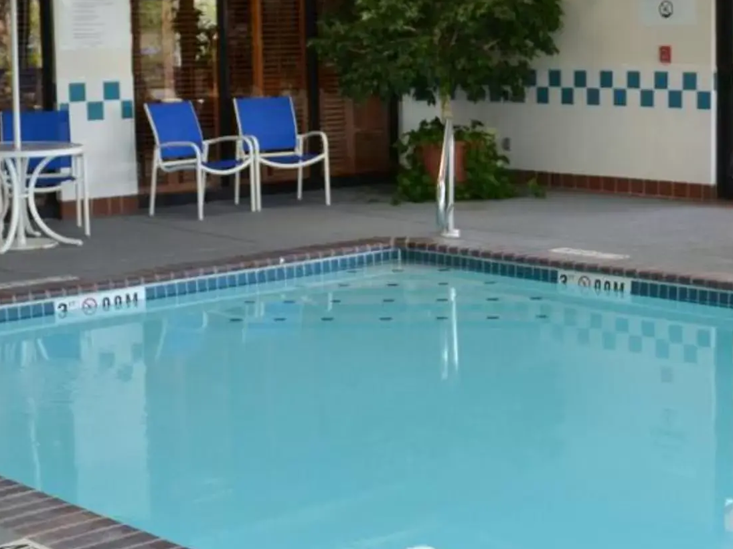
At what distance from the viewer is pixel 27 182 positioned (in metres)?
10.3

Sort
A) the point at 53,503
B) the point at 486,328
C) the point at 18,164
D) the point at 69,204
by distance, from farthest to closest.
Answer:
the point at 69,204 > the point at 18,164 > the point at 486,328 > the point at 53,503

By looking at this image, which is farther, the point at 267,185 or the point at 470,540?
the point at 267,185

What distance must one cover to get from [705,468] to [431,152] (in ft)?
23.1

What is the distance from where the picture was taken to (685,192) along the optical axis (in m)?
12.3

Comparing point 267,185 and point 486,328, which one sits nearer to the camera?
point 486,328

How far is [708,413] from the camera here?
6.40 m

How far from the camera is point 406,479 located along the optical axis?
18.5ft

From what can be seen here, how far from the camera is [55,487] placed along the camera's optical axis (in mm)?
5749

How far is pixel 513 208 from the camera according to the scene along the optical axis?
11.9m

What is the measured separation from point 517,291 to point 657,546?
169 inches

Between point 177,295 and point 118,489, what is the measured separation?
137 inches

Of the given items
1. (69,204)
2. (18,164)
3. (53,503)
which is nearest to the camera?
(53,503)

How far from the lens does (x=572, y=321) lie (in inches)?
326

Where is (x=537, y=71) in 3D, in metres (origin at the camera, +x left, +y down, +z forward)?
(-1.45, -1.72, 13.46)

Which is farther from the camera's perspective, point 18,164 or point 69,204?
point 69,204

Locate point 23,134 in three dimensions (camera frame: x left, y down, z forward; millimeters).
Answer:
(2322, -965, 11292)

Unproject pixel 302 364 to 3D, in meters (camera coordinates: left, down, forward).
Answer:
(0.29, 0.41, 7.50)

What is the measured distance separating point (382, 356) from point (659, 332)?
4.72 ft

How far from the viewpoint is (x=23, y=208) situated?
33.8 ft

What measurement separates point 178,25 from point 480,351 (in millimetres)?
5776

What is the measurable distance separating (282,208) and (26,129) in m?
1.94

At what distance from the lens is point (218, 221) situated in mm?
11408
